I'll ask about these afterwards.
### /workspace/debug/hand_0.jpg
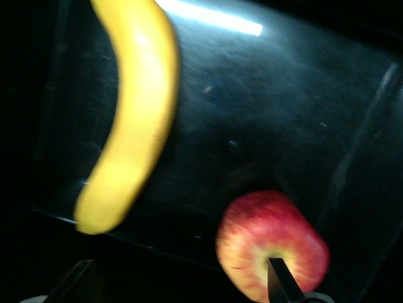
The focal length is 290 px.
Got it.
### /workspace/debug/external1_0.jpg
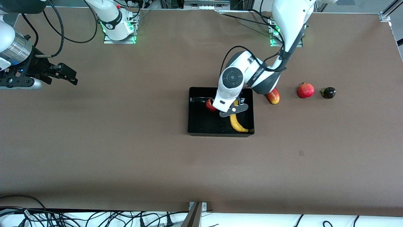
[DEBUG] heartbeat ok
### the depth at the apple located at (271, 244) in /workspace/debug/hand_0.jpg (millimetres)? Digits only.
180

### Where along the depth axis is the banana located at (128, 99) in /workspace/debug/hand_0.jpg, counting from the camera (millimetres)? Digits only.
185

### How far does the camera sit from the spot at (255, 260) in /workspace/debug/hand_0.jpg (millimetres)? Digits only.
183

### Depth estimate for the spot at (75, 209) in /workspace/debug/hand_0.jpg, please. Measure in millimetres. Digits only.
249

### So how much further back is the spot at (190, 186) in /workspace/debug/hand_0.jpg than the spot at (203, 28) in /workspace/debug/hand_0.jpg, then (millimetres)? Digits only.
32

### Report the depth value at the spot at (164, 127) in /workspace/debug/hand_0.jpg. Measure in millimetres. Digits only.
192

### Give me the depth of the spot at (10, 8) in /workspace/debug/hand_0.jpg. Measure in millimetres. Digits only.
167

